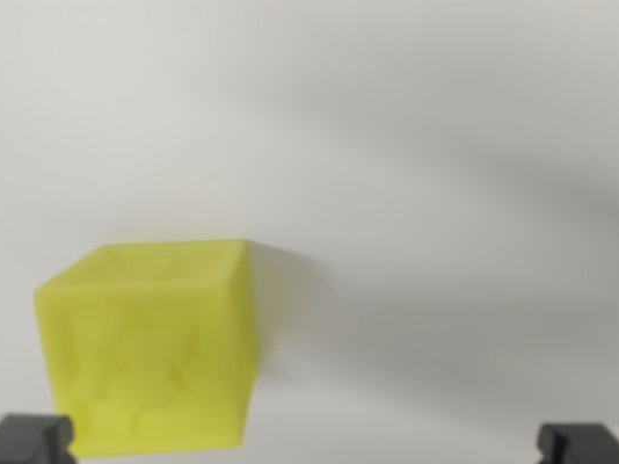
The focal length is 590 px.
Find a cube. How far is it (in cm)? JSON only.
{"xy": [147, 327], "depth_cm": 17.3}
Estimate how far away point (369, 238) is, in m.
0.216
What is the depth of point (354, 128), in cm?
20.5
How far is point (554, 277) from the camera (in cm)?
22.1
